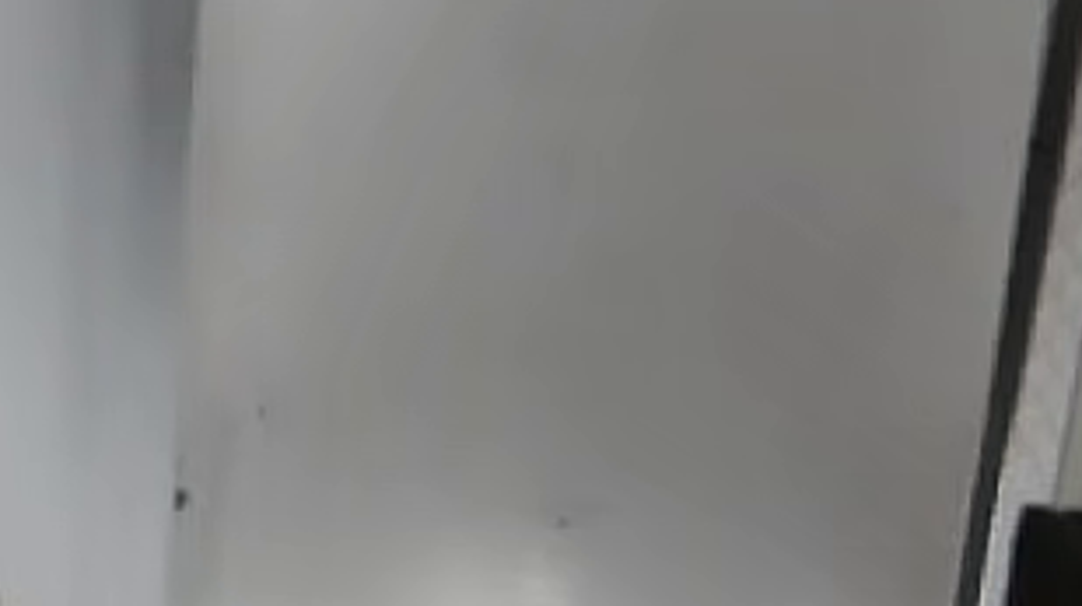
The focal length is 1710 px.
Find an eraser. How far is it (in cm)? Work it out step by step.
Pixel: (586, 513)
Edges: (175, 438), (968, 500)
Apparent span = sqrt((968 - 175)**2 + (500 - 438)**2) = 795 px
Actual span ~ 6.4 cm
Depth = focal length * actual span / apparent span = 1710 * 6.4 / 795 = 13.8 cm
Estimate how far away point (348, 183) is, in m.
0.136
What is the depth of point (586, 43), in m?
0.131
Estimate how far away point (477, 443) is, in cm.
13.8
